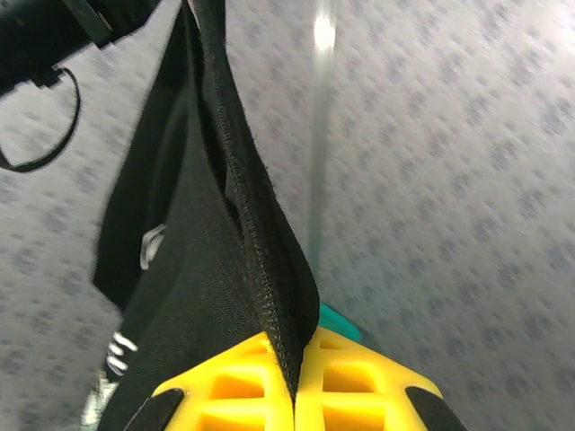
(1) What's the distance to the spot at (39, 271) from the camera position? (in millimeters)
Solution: 617 mm
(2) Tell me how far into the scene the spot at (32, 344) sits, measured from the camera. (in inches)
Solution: 25.6 in
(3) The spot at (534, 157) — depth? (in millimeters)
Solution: 523 mm
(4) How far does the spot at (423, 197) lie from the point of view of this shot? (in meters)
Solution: 0.693 m
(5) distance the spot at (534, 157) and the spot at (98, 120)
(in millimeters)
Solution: 706 mm
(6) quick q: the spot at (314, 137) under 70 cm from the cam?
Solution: Nope
